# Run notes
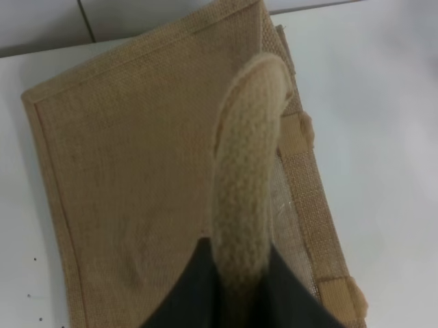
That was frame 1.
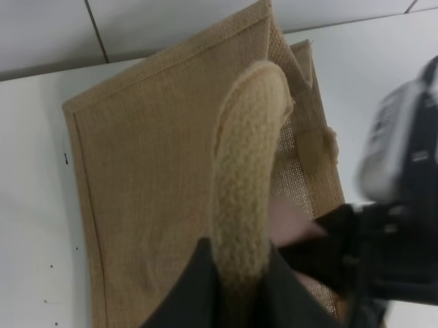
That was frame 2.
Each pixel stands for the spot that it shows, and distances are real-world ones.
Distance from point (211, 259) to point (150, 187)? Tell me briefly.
Straight line: 11.9 in.
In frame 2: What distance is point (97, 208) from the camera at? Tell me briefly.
17.2 in, roughly.
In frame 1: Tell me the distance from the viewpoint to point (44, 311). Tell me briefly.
It's 16.4 in away.
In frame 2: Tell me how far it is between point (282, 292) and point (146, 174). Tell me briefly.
About 12.9 in, straight-line.
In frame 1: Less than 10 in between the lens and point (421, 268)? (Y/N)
N
